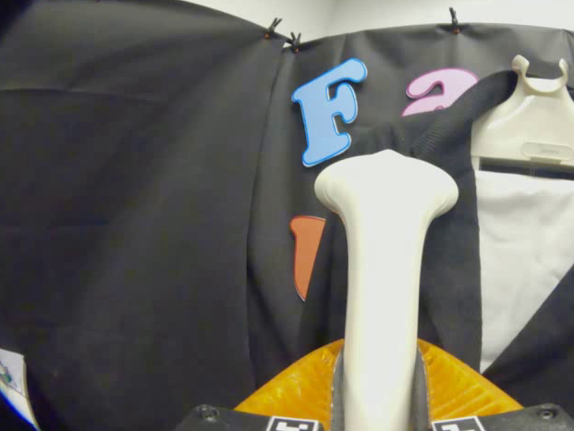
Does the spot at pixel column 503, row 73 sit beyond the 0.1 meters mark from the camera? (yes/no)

yes

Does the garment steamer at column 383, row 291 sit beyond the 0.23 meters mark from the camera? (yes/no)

no

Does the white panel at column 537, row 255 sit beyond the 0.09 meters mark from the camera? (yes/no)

yes

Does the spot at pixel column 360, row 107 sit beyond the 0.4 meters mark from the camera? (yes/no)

yes

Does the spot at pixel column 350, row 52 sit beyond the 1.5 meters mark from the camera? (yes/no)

no

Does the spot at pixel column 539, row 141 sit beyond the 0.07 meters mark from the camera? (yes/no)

yes

